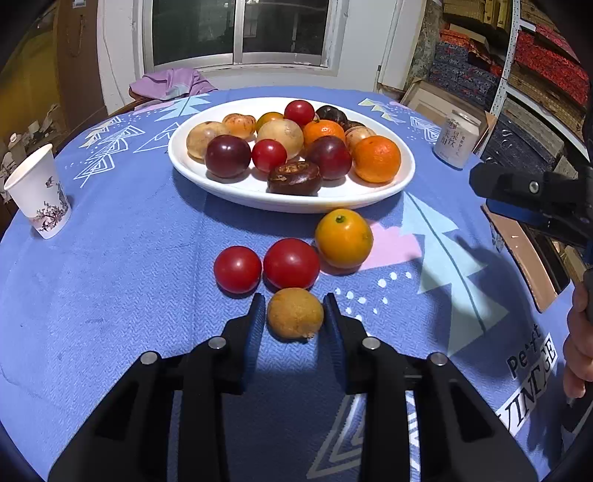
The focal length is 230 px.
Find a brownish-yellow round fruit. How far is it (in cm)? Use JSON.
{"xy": [295, 313], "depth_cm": 10.4}
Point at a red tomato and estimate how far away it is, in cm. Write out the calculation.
Position in the image: (291, 263)
Edge pixels: (263, 263), (319, 263)
Apparent span = 319 - 263 = 56 px
Physical span ≈ 3.1 cm
Depth = focal length × physical span / apparent span = 230 × 3.1 / 56 = 12.7 cm
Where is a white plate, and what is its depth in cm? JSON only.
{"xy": [225, 188], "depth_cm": 13.5}
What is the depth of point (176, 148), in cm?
17.9
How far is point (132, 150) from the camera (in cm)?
24.2
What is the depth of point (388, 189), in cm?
15.1
